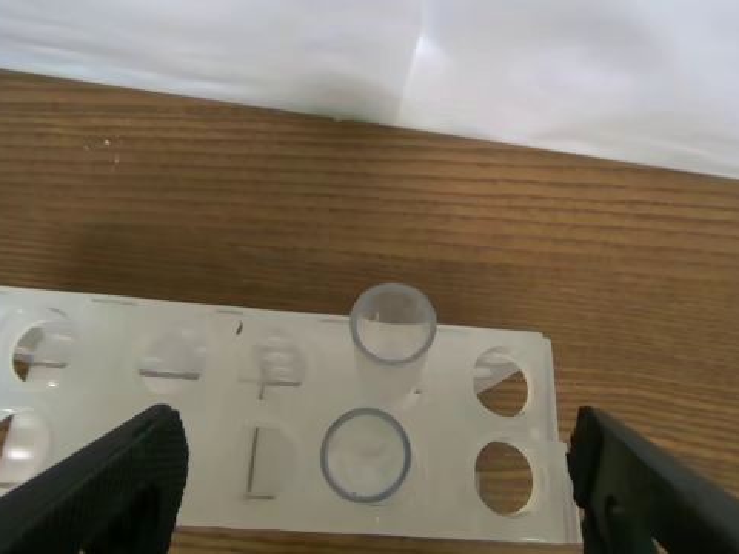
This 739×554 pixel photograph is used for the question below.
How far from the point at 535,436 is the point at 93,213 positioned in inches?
8.60

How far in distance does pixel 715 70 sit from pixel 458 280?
0.493 ft

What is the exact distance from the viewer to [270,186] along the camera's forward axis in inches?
10.04

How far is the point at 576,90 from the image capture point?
0.244 m

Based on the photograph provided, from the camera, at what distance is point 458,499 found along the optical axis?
0.131 metres

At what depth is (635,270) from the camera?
0.261 metres

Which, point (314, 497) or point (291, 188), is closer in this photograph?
point (314, 497)

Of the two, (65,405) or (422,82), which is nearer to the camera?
(65,405)

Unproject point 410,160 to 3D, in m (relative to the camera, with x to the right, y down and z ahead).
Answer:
(0.022, -0.062, 0.271)

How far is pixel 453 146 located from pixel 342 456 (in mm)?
196

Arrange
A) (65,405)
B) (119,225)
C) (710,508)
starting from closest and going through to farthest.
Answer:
(710,508), (65,405), (119,225)

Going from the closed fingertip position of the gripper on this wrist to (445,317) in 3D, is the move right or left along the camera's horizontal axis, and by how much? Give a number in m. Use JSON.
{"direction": "right", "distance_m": 0.034}

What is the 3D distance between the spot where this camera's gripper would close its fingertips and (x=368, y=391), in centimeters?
3.5

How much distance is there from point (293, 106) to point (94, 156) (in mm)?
103

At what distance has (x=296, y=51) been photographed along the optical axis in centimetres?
24.0

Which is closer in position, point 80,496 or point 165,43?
point 80,496

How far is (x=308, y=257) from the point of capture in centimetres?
24.2

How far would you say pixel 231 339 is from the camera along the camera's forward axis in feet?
0.442

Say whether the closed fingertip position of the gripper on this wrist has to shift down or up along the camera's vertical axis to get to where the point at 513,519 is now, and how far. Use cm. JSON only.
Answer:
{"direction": "down", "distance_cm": 3.2}

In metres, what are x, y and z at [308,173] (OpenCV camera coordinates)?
(-0.031, -0.053, 0.261)

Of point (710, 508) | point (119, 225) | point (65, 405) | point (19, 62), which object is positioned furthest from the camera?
point (19, 62)

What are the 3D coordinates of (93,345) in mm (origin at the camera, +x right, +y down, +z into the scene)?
(-71, 18, 131)

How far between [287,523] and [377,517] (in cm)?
2.3

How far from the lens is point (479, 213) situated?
26.3cm

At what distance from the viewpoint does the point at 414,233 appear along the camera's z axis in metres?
0.254

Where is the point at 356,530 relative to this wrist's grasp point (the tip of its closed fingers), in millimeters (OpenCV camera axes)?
(-5, 33, 29)

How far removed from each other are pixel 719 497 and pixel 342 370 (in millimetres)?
89
